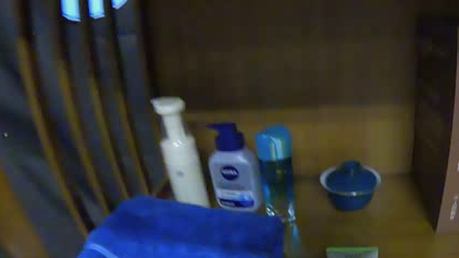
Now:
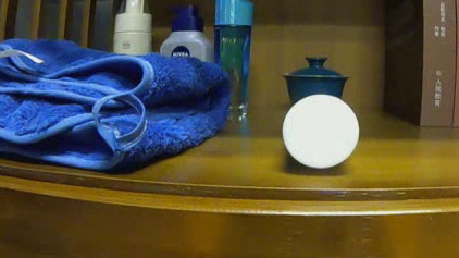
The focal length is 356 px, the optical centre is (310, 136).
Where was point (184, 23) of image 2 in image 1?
[227, 142]
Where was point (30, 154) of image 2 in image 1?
out of view
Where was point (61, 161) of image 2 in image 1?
out of view
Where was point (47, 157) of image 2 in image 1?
out of view
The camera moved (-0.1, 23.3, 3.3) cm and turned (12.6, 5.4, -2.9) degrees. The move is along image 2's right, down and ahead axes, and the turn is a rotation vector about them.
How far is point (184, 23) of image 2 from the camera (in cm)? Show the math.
Match in image 1: (227, 142)
Lens distortion: too large to triangulate
Depth by eye ≈ 35.5 cm
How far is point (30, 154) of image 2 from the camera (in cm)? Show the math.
Match in image 1: out of view, so can't triangulate
Depth by eye ≈ 14.4 cm
